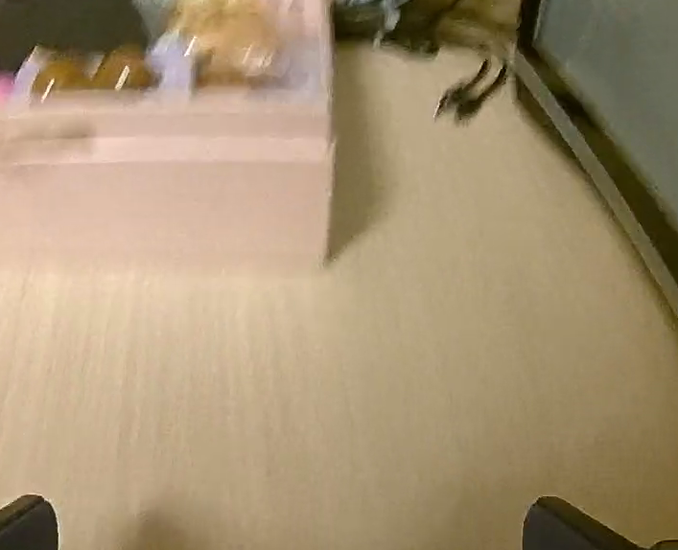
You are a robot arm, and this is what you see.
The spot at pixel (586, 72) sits 32 cm from the camera.
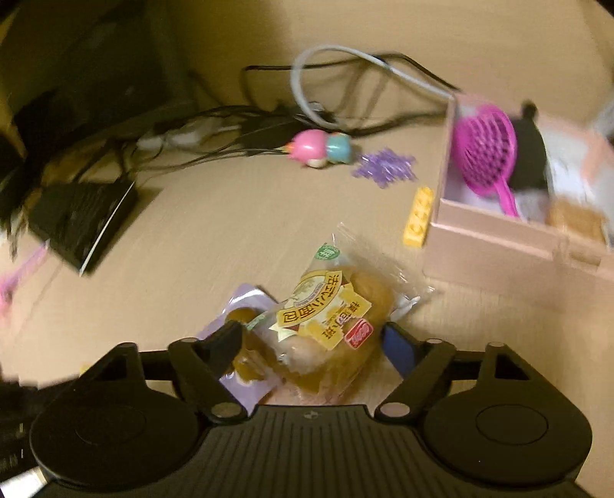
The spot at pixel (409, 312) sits 19 cm from the camera.
